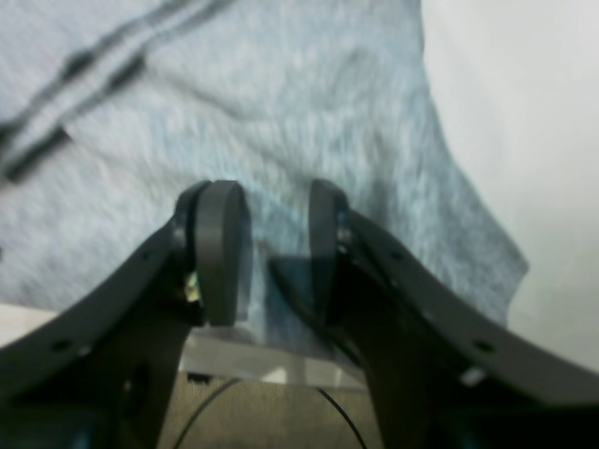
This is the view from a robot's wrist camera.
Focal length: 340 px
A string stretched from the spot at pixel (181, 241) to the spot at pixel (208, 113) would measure 0.058 m.
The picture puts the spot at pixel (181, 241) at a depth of 0.081 m.
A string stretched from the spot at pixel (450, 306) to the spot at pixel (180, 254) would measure 0.059 m.
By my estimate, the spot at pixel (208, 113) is 0.119 m from the camera.
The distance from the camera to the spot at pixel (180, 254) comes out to 0.081 m.
